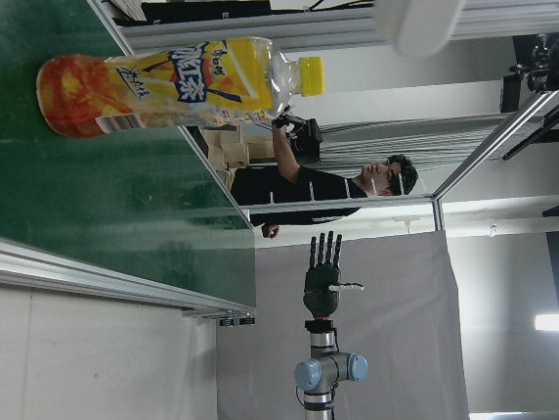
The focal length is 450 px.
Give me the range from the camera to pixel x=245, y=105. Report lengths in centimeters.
I'd say 34.2 centimetres.

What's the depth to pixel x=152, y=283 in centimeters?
57.8 centimetres or so.

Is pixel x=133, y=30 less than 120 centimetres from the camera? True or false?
True

